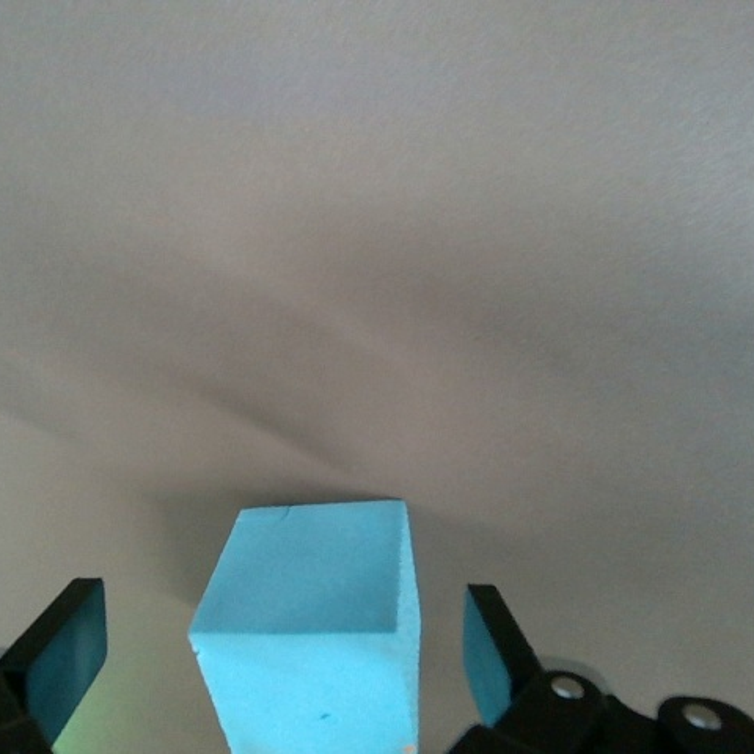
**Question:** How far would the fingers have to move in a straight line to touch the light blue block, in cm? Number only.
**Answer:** 1.2

